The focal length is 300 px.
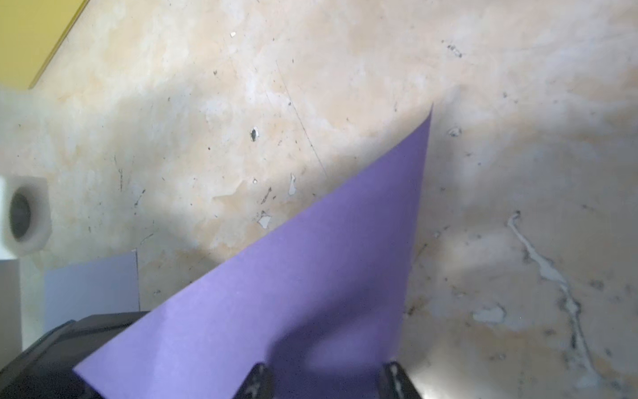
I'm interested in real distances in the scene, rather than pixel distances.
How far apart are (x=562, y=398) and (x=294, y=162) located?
0.136 m

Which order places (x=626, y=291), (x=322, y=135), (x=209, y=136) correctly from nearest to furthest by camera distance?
(x=626, y=291), (x=322, y=135), (x=209, y=136)

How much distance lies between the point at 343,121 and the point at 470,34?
2.37 inches

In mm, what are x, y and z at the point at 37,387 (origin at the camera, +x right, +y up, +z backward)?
(-90, -56, -94)

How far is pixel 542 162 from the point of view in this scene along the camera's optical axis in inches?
4.25

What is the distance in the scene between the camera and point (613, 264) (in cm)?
9.7

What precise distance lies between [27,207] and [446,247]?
0.537ft

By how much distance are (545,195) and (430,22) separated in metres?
0.080

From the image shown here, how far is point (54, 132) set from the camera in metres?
0.295

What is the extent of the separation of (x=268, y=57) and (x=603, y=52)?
0.474 ft

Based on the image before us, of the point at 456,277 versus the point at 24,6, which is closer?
the point at 456,277

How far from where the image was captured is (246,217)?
0.556 ft

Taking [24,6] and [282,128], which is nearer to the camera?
[282,128]

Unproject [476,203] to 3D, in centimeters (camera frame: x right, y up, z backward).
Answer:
(6.1, -0.2, -11.6)

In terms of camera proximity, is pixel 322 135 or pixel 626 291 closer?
pixel 626 291

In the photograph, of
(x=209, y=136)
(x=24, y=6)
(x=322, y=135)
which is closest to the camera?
(x=322, y=135)

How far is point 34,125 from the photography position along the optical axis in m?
0.317

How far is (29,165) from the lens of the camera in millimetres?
317

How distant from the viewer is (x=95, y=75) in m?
0.263

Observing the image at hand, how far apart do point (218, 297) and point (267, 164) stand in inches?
3.00

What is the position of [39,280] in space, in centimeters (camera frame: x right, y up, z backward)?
(-27.1, -7.4, -28.7)

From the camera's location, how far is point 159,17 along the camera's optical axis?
0.224 m

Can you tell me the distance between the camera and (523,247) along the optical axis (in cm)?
10.8
